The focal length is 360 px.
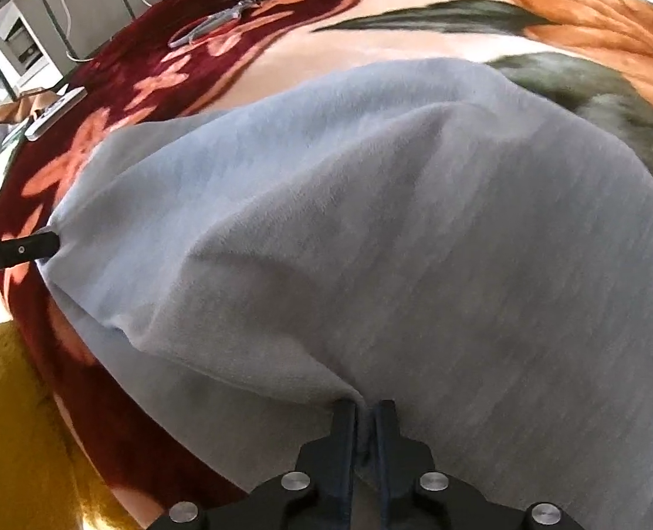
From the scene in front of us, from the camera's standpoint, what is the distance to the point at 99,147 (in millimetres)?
263

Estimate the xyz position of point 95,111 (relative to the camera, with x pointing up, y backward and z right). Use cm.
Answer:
(19.8, -34.9, -28.4)

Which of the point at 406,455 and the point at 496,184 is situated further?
the point at 496,184

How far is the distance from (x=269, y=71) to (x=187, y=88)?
9.3 centimetres

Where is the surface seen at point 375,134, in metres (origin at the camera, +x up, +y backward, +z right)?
(0.050, -0.132, 0.017)

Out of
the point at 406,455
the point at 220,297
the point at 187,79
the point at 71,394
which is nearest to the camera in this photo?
the point at 406,455

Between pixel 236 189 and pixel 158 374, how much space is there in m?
0.09

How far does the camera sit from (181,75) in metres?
0.34

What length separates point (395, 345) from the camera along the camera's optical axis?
0.11 meters

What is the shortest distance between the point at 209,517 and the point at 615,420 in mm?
121

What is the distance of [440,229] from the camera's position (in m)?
0.12

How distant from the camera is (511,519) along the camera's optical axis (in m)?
0.05

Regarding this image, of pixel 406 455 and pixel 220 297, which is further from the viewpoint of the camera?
pixel 220 297

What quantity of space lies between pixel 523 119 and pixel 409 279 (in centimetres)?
8.0

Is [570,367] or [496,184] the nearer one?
[570,367]

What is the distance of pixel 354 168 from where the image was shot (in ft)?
0.42

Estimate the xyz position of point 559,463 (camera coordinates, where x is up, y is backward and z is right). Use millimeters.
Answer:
(-60, -82, 72)

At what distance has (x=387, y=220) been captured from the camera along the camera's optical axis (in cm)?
12.4

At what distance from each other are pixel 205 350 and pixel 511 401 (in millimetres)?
106

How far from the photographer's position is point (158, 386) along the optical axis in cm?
14.2

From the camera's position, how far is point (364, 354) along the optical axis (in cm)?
11.5

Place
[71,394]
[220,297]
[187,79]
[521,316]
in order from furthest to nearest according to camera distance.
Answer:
1. [187,79]
2. [71,394]
3. [220,297]
4. [521,316]

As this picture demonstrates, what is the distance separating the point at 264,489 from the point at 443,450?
0.06 meters
